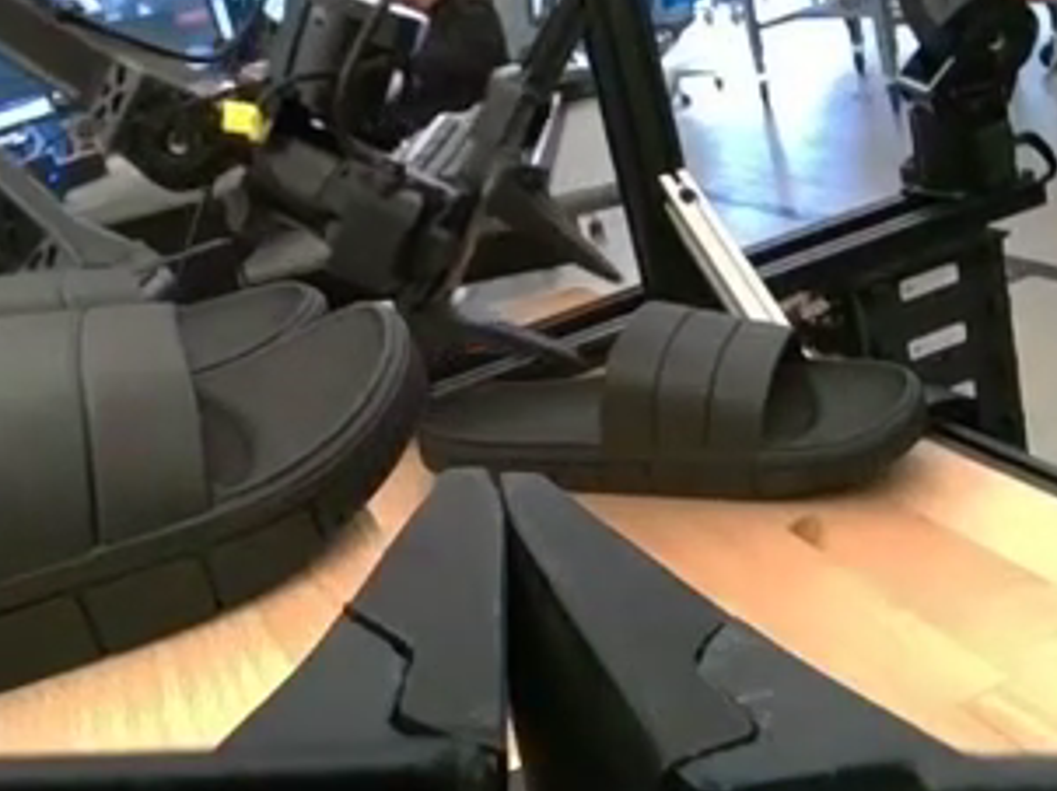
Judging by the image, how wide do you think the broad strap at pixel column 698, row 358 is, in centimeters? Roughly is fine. 8 centimeters.
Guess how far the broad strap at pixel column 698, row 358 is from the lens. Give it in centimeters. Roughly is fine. 54 centimeters.
